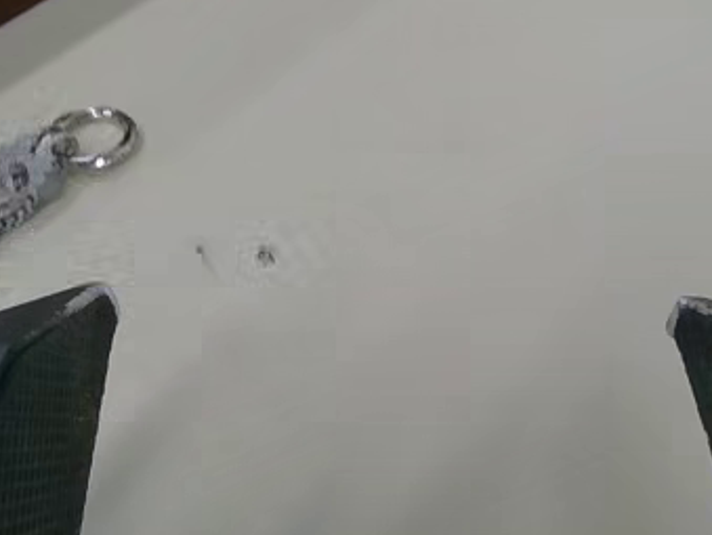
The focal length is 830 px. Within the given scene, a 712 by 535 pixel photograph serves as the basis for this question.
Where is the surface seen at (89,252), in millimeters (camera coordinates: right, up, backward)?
(-54, 3, -164)

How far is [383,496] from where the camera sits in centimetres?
13.2

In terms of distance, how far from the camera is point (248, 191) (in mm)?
172

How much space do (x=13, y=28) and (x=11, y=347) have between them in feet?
0.523

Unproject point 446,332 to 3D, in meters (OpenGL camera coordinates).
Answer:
(0.016, -0.012, -0.149)

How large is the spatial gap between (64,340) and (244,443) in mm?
61

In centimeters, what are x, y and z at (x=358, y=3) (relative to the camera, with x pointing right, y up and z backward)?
(0.0, 6.7, -20.8)

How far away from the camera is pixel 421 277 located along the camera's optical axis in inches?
6.20

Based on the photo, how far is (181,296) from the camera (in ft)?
0.515

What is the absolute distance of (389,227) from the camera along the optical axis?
16.5 cm

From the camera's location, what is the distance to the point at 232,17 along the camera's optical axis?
0.675ft

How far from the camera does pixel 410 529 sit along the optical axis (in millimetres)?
128

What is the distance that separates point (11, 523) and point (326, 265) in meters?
0.097

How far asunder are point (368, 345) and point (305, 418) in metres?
0.018

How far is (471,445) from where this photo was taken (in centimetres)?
13.4

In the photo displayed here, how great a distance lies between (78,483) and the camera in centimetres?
8.6
